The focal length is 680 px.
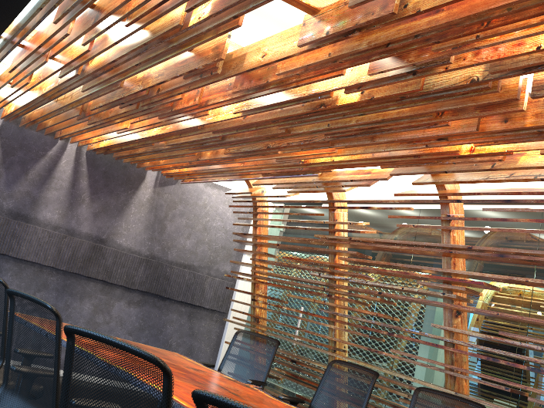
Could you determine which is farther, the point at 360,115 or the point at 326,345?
the point at 326,345

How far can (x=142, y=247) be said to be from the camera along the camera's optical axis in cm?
980

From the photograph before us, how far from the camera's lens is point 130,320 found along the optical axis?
31.9 feet

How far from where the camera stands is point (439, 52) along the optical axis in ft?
11.5

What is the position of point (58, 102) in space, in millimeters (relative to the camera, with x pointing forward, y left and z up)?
(7145, 2311, 1078)

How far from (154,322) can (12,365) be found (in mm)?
6189

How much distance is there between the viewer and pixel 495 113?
412 cm

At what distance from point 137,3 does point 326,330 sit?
605 centimetres

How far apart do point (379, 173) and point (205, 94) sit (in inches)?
76.1

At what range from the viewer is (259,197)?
8.44 meters

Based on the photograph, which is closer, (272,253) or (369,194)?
(369,194)

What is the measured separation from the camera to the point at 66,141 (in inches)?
362

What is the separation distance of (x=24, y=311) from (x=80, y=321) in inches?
232

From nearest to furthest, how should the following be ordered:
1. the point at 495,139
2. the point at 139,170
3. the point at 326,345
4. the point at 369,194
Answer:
the point at 495,139 → the point at 326,345 → the point at 369,194 → the point at 139,170

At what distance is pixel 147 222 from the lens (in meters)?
9.83

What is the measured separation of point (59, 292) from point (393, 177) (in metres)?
4.64

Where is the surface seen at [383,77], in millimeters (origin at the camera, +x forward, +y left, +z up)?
(3971, -662, 744)

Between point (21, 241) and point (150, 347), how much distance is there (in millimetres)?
2778

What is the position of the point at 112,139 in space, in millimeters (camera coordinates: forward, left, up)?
(8407, 2007, 794)

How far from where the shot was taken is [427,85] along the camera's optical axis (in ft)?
13.3

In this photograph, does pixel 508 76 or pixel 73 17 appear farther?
pixel 73 17

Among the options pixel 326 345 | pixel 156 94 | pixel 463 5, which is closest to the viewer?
pixel 463 5

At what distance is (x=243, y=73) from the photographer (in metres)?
4.50
